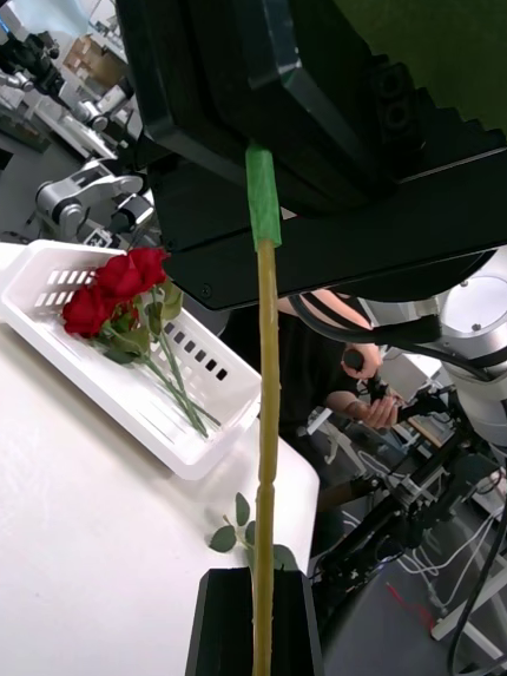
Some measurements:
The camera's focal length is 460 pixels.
For this image, determine the depth of the grey floor at (x=390, y=635).
=> approximately 2002 mm
In terms of distance to the camera, which is greater: the surface at (x=99, y=279) or the surface at (x=405, y=112)?
=> the surface at (x=99, y=279)
How much more depth does the surface at (x=77, y=330) have than the surface at (x=18, y=661)?
=> approximately 385 mm
